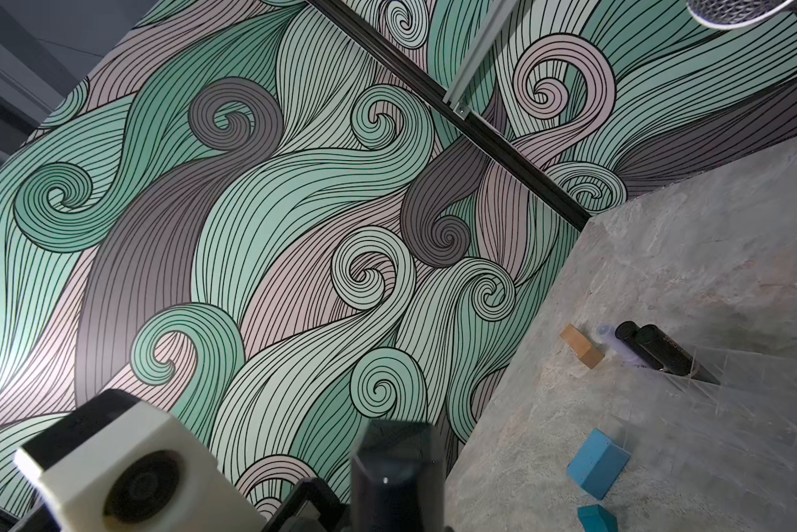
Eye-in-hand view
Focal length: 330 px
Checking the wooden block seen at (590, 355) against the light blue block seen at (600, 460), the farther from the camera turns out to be the wooden block.
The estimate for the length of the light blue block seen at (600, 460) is 0.052 meters.
